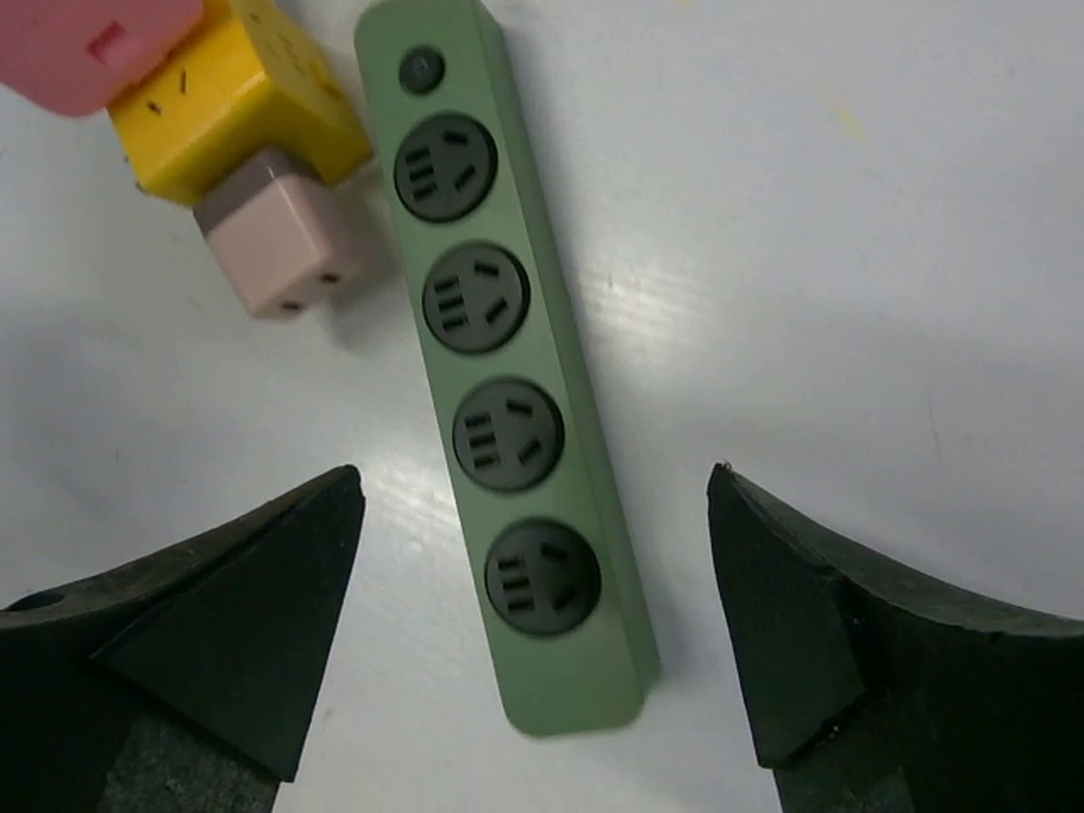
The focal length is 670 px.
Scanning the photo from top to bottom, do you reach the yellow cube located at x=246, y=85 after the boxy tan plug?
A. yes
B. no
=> B. no
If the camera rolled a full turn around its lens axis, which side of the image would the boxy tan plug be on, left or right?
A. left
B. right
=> A. left
